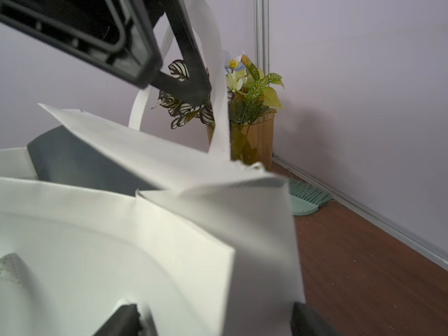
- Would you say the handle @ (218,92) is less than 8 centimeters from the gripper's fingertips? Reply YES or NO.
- NO
